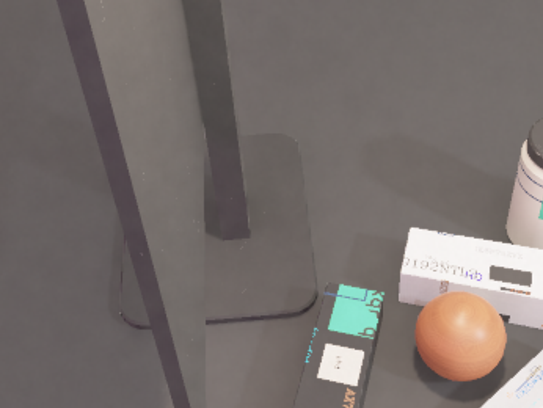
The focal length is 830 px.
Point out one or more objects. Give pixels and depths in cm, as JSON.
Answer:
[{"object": "box", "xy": [526, 284], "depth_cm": 65.8}, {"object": "ball", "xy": [460, 336], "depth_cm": 60.6}]

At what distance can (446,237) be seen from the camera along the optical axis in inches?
27.33

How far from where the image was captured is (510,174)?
2.599ft

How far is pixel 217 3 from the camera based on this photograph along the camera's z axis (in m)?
0.562

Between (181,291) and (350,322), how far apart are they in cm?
25.7

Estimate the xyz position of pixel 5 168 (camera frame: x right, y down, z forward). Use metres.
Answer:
(-0.272, -0.036, 0.842)

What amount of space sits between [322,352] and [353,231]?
0.513ft

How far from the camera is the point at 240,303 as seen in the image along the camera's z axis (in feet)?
2.294

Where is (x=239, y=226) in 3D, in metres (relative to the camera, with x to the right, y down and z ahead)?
(-0.029, 0.020, 0.734)

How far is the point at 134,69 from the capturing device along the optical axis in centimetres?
32.5

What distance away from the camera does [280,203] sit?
0.773 meters

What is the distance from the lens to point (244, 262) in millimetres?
728

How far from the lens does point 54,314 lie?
0.716 m
